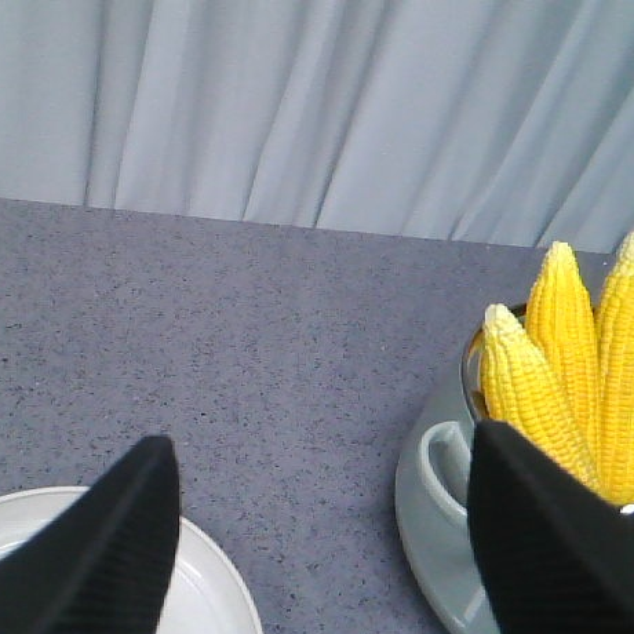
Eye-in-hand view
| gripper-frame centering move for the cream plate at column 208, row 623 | left 58 mm and down 224 mm |
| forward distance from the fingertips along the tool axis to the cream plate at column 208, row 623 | 179 mm |
